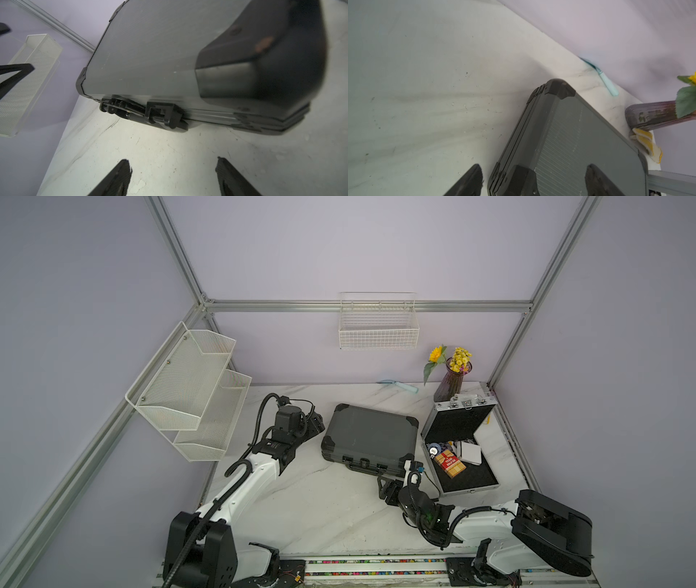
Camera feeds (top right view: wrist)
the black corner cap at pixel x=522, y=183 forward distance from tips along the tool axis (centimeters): 4
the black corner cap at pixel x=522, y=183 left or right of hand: left
